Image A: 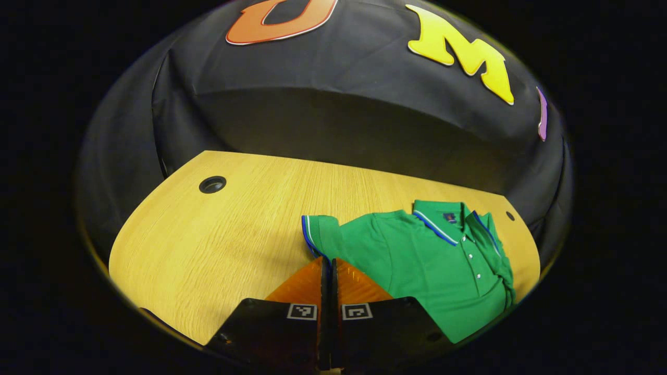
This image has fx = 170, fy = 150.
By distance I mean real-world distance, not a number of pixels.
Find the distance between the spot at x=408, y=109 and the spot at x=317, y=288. Around 0.345m, point to point.
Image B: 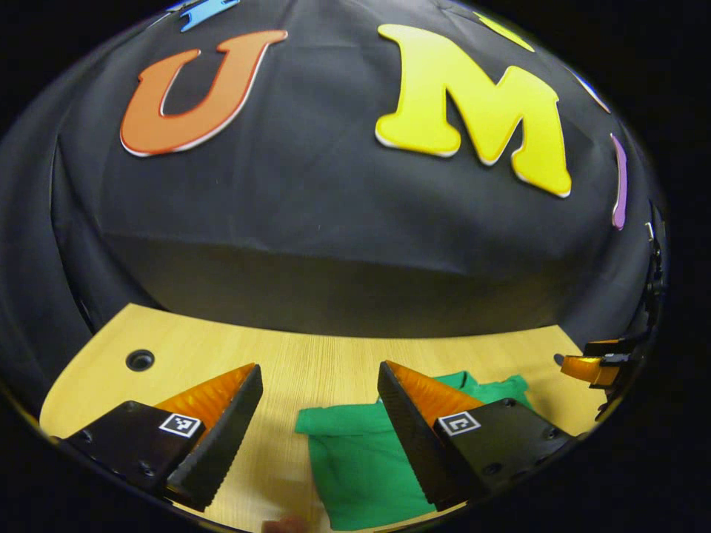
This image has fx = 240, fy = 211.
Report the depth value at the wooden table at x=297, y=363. 0.319m from the camera.
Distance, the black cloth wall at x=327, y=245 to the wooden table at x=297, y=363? 0.205m
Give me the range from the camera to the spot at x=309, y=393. It's roughly 0.280m from the lens.
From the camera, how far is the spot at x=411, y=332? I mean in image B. Roughly 0.381m.
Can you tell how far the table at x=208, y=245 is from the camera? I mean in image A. 0.162m, roughly.
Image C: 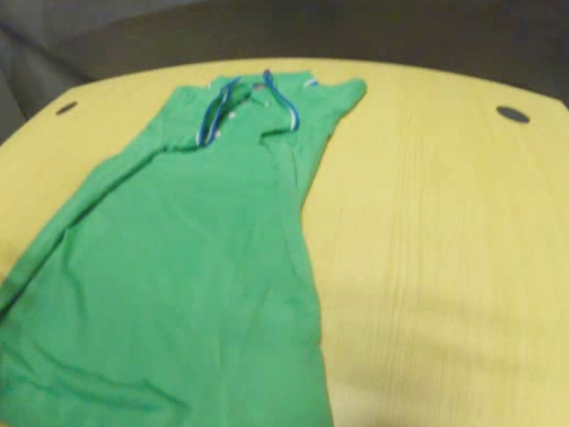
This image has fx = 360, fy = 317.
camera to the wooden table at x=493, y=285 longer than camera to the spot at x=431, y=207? Nope
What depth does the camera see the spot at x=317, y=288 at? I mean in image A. Depth: 0.091m.
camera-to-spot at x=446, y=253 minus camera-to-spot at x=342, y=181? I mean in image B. Around 0.055m deeper.
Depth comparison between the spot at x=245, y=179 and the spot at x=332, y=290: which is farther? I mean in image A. It's the spot at x=245, y=179.
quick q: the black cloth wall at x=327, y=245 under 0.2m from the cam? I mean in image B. Nope
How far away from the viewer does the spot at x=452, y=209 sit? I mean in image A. Roughly 0.278m from the viewpoint.
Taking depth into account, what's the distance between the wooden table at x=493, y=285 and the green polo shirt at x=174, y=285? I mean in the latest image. My estimate is 0.240m.
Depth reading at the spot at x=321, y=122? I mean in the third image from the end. Depth: 0.305m.
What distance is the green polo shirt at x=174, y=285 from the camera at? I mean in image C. The green polo shirt at x=174, y=285 sits about 0.249m away.
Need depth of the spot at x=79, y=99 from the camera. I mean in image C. Depth: 0.652m.
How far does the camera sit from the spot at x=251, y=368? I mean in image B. Looks like 0.124m.
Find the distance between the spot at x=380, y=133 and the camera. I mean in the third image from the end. Around 0.312m.
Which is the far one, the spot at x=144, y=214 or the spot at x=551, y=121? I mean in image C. The spot at x=551, y=121.
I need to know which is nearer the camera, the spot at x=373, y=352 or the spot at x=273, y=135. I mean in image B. The spot at x=273, y=135 is closer to the camera.
